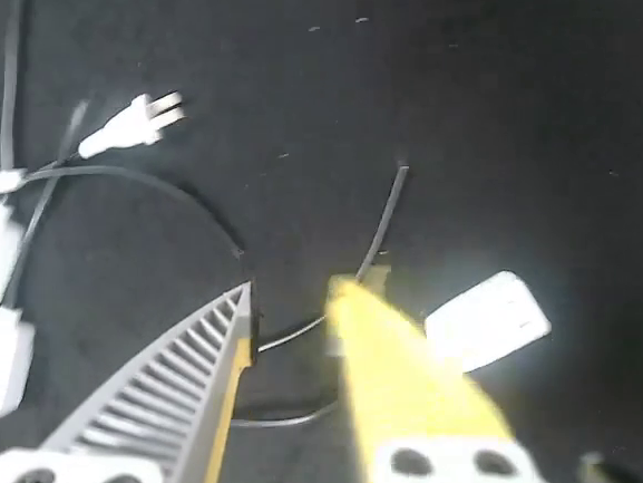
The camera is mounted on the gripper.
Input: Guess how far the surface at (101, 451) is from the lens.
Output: About 8 cm
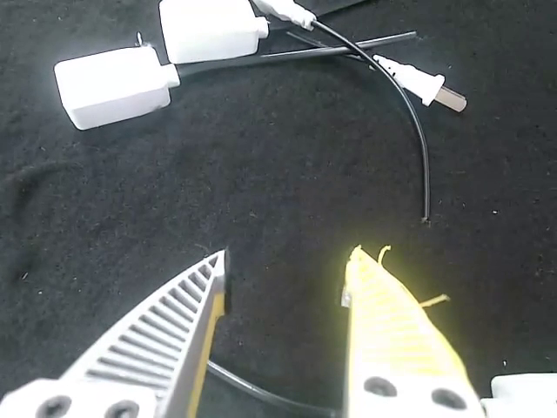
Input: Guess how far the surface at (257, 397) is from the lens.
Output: About 16 cm
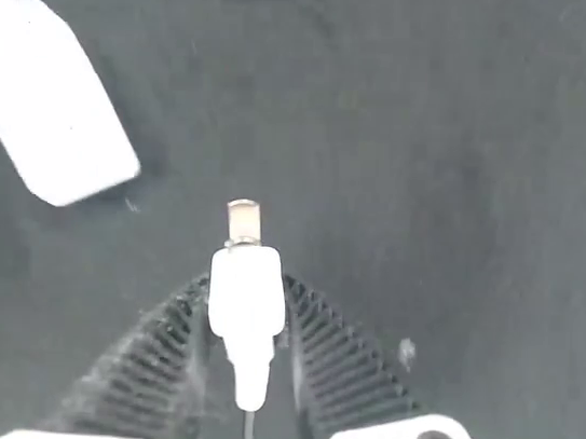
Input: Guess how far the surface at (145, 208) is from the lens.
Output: About 17 cm
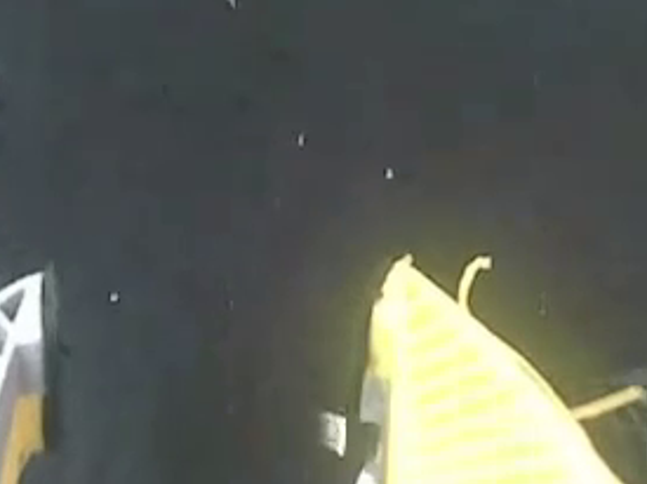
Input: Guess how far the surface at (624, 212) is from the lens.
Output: About 28 cm
